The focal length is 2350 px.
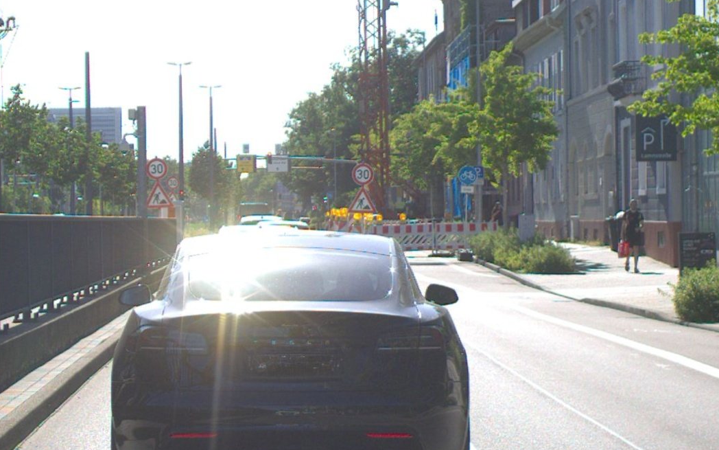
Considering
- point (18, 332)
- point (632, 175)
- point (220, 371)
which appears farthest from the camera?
point (632, 175)

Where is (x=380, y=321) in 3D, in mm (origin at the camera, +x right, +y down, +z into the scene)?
(108, 489, 11989)

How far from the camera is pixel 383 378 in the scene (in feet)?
38.5

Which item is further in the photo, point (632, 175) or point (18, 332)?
point (632, 175)

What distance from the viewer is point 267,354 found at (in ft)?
38.4

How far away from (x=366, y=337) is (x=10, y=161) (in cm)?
6590

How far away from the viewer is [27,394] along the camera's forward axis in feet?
59.7

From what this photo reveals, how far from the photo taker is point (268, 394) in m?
11.8

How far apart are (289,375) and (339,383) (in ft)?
0.83

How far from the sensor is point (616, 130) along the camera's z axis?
263 feet

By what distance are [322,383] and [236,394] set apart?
45 centimetres

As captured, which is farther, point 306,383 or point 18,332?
point 18,332

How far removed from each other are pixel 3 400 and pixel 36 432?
194 cm

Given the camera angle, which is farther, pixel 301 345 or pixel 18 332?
pixel 18 332

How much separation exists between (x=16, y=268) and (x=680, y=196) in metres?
49.2

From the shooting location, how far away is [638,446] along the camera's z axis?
52.1 feet

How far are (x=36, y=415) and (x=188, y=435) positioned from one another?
4.78 m

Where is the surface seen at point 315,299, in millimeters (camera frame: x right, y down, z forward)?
(-226, 378, 12094)

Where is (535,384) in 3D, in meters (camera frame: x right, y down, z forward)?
(1.66, 1.49, 22.15)

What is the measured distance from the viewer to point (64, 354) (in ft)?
70.9

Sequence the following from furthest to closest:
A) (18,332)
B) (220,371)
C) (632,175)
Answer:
1. (632,175)
2. (18,332)
3. (220,371)

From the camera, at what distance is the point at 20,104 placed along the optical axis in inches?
3032

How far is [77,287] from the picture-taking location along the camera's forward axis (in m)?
25.0
